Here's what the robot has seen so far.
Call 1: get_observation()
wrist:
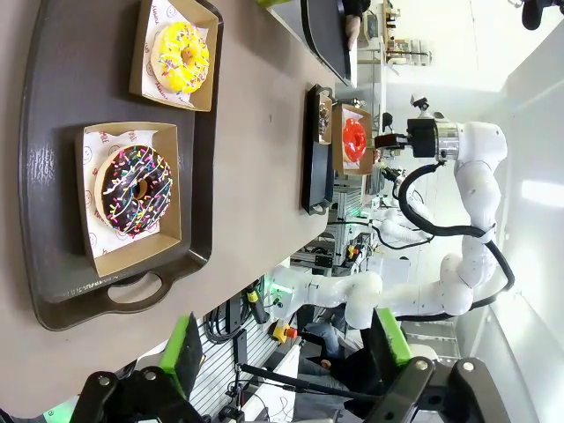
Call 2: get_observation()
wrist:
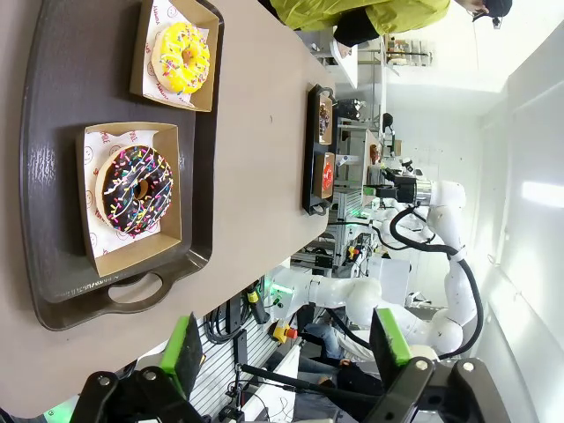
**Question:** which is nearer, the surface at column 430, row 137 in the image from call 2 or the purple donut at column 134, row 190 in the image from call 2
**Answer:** purple donut at column 134, row 190 in the image from call 2

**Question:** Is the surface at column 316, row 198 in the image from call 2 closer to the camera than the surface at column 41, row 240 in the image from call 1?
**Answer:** No.

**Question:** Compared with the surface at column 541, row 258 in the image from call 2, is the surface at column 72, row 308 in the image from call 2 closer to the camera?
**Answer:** Yes.

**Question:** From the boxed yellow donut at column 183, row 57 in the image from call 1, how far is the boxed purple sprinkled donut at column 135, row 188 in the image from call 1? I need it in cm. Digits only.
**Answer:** 17.4

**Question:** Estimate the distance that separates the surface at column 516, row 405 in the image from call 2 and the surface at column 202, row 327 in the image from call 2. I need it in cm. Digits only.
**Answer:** 325.0

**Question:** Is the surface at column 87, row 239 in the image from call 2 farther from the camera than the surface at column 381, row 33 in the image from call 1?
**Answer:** No.

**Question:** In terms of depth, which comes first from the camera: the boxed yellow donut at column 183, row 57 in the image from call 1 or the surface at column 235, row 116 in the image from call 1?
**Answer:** boxed yellow donut at column 183, row 57 in the image from call 1

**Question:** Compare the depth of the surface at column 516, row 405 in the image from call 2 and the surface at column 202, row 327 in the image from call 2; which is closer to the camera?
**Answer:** surface at column 202, row 327 in the image from call 2

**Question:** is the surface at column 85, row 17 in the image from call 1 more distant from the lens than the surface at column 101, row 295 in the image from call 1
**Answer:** No.

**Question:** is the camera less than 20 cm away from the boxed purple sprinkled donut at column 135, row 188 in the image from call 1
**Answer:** No.

